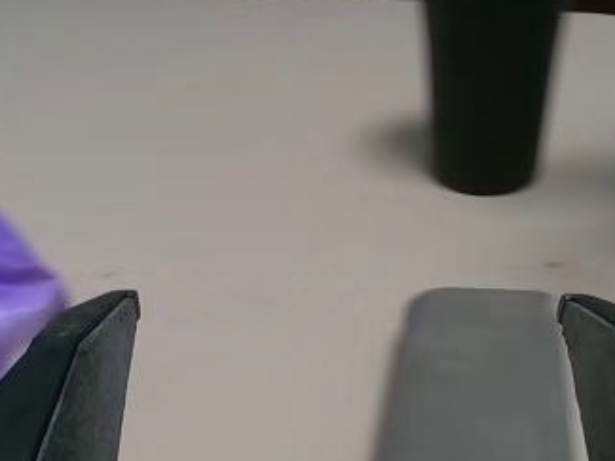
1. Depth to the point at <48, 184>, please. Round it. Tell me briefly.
Along the camera's viewing axis, the point at <48, 184> is 46 cm out.
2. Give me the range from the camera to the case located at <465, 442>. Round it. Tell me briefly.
The camera is separated from the case located at <465, 442> by 22 cm.
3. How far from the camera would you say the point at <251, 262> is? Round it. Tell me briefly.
The camera is separated from the point at <251, 262> by 36 cm.
